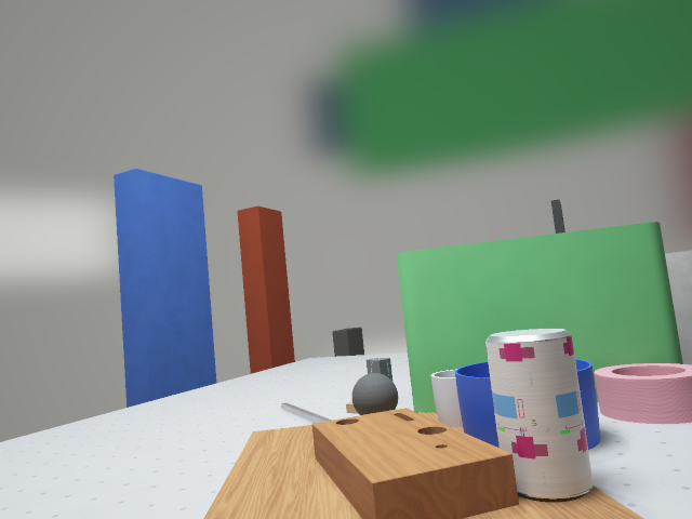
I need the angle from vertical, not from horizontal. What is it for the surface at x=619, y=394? 0°
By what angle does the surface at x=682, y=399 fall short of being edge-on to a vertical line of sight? 0°
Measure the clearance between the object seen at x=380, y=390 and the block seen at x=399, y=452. 8.5 cm
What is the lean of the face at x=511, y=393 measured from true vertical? 0°
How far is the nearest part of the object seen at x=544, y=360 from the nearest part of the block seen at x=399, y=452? 0.5 cm
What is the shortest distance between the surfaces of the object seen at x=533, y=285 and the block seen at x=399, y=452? 13.5 cm
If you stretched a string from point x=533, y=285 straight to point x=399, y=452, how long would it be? 36.9 cm
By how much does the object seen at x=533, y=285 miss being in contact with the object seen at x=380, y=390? 3.3 cm
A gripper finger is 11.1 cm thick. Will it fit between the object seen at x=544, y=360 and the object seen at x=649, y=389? Yes
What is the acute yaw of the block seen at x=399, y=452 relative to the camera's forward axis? 16°
